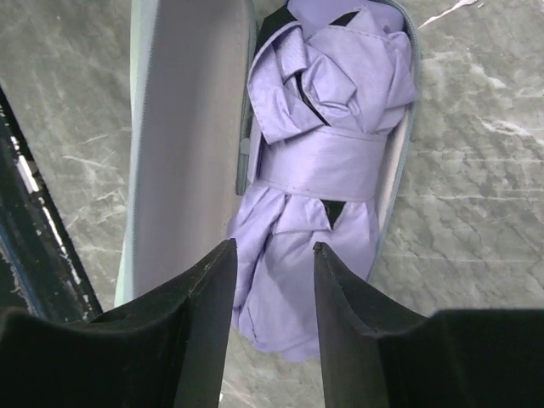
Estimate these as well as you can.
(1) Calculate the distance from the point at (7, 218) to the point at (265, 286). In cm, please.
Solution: Approximately 27.8 cm
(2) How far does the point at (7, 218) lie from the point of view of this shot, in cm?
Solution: Approximately 32.4 cm
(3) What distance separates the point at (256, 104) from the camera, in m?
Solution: Approximately 0.149 m
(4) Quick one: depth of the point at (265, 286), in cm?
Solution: Approximately 16.2 cm
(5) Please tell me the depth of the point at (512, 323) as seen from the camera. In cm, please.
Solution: Approximately 3.2 cm
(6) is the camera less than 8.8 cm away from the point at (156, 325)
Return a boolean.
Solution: True
